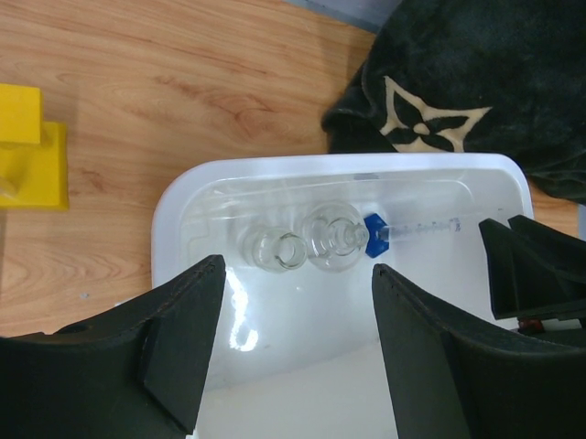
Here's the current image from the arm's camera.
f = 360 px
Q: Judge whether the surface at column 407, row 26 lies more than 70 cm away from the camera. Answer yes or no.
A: No
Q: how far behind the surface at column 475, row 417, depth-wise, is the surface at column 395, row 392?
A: 4.8 cm.
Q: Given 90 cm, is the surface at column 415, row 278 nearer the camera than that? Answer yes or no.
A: Yes
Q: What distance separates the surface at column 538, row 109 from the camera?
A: Roughly 35.1 cm from the viewpoint.
